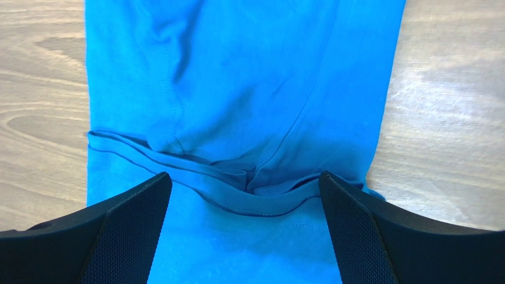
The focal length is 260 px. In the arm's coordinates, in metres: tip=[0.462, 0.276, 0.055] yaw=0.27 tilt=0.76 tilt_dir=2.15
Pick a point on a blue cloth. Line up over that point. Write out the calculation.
Blue cloth: pixel (239, 84)
Where the gripper would land: (257, 167)
Offset right in the picture ~ -0.012 m
Offset up in the picture ~ 0.055 m
Picture right, in the arm's axes = (cos(yaw), sin(yaw)) = (cos(0.27), sin(0.27)) = (0.964, 0.267)
Picture up, in the arm's axes = (-sin(yaw), cos(yaw)) = (-0.267, 0.964)
Move = offset right * picture right + offset up * picture up = -0.012 * (0.964, 0.267) + 0.055 * (-0.267, 0.964) = (-0.026, 0.050) m
Goal = tip + move = (0.462, 0.276) + (-0.026, 0.050) = (0.436, 0.326) m
Length of the move = sqrt((-0.026)**2 + 0.050**2) = 0.056 m
Already lined up (within 0.02 m)? 0.056 >= 0.02, so no
